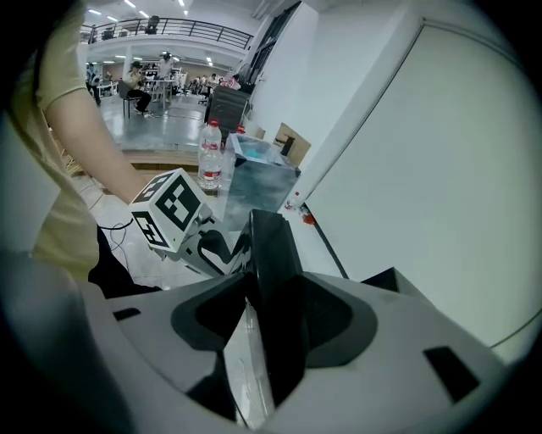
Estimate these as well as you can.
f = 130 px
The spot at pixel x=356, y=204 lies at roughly 829 mm from the camera.
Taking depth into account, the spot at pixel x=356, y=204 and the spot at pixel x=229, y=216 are 1040 mm apart.
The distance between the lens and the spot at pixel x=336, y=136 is 802 mm.
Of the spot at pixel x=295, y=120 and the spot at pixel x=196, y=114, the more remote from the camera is the spot at pixel x=196, y=114.
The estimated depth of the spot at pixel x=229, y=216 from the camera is 1105 mm.
